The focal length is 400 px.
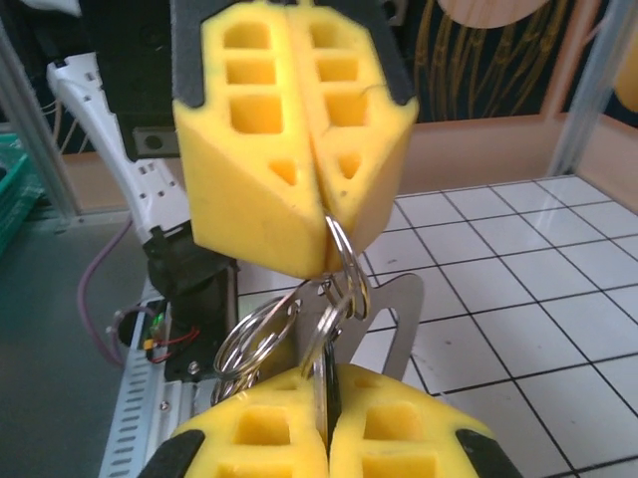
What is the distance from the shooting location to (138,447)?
38.6cm

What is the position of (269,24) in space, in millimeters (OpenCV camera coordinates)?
(-11, -50, 89)

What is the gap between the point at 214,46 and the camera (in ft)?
0.273

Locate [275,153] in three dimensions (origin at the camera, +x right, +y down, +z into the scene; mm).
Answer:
(-8, -16, 73)

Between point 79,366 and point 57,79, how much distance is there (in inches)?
12.55

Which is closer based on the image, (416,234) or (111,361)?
(111,361)

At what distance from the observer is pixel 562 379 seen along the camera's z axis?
43.6cm

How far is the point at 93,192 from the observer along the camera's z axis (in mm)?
713

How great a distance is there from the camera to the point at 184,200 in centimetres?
43.0

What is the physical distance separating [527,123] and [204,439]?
908mm

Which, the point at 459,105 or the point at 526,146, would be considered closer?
the point at 459,105

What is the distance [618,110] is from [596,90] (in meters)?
0.056

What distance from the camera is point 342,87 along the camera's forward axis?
0.084m

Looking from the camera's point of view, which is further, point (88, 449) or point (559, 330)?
point (559, 330)

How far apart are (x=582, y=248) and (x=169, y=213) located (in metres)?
0.613

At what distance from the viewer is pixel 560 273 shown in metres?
0.575

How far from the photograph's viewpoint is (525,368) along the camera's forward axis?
44.9cm
